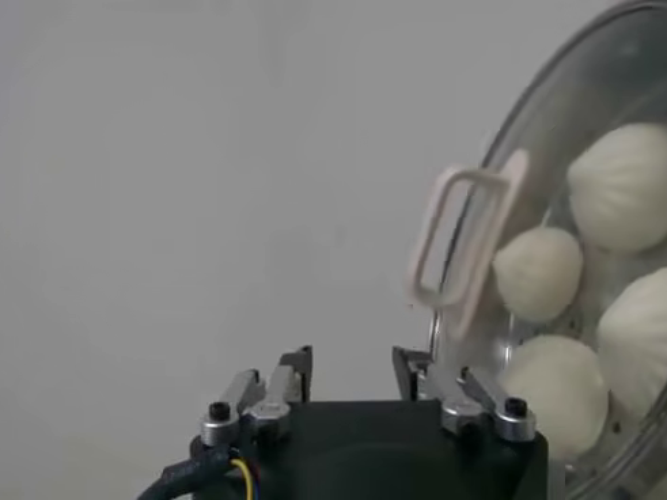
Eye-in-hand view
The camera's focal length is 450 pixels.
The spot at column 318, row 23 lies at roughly 550 millimetres from the camera.
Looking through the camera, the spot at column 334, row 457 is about 133 millimetres away.
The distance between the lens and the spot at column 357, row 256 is 592 millimetres.
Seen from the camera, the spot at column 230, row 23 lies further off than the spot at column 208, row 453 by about 409 millimetres.
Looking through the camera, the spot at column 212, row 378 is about 584 millimetres away.
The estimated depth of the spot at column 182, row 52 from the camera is 549 millimetres.
